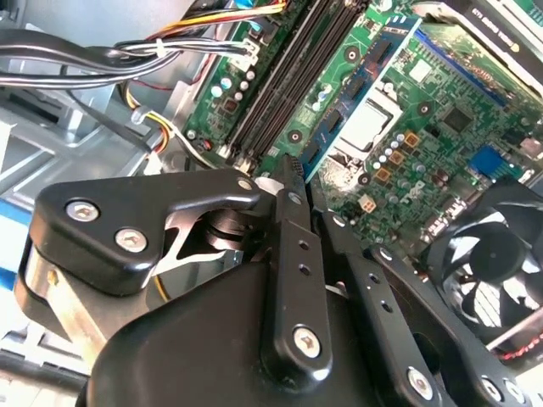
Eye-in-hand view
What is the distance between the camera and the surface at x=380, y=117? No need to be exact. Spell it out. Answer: Twenty-six centimetres.
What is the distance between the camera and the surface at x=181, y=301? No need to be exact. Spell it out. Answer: Seven centimetres.
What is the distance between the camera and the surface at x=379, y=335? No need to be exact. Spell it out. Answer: Eight centimetres.
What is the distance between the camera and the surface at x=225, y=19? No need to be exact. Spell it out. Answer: Nineteen centimetres.
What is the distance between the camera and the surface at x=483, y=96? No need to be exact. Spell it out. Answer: Twenty-six centimetres.
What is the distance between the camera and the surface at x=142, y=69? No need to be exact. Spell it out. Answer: Twenty centimetres.
